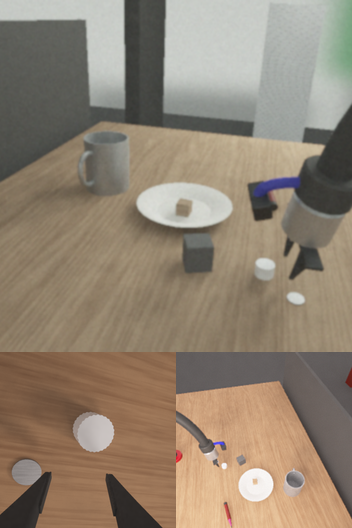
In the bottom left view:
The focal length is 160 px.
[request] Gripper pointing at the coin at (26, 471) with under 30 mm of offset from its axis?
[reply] no
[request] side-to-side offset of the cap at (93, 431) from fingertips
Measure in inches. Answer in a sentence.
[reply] I need to move sideways to line up with the cap at (93, 431), and the move is 0.4 in to the right.
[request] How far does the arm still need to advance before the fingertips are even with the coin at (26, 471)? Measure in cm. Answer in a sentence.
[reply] Depth-wise, along the approach, the coin at (26, 471) lies in front of the fingers by 1.4 cm.
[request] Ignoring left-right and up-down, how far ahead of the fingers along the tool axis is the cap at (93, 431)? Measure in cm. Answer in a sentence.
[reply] The approach-axis offset between the TCP and the cap at (93, 431) is 1.2 cm.
